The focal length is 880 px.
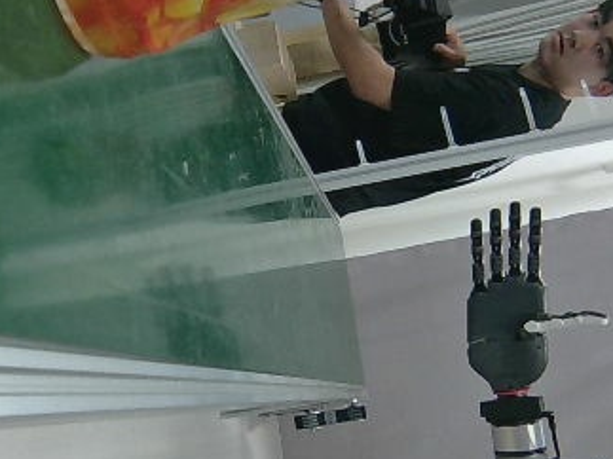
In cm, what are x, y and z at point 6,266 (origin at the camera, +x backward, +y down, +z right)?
(-22.3, 1.0, -7.8)

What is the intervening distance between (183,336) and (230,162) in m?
0.212

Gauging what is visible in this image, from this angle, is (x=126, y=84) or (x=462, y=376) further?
(x=462, y=376)

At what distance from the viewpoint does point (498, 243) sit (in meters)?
1.293

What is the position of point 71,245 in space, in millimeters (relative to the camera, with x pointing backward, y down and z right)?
(-270, 5, -74)

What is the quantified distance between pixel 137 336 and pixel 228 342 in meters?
0.159

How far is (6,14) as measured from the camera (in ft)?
0.832

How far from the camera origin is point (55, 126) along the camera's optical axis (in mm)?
276

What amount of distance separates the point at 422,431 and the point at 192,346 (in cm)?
131.2

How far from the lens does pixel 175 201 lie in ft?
1.339

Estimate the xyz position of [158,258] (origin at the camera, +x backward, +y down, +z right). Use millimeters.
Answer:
(-364, 12, -62)

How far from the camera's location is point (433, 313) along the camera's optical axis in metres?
1.677

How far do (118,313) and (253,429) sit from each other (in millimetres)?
1196

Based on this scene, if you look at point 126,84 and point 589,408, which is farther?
point 589,408

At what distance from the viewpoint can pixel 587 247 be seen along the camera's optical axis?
164.5 centimetres

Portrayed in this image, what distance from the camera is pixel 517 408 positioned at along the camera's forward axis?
123.9 cm

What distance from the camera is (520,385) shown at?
126.4cm

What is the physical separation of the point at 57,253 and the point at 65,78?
6.8 cm

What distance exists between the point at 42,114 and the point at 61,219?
0.033 m

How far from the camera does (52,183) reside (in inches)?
10.44
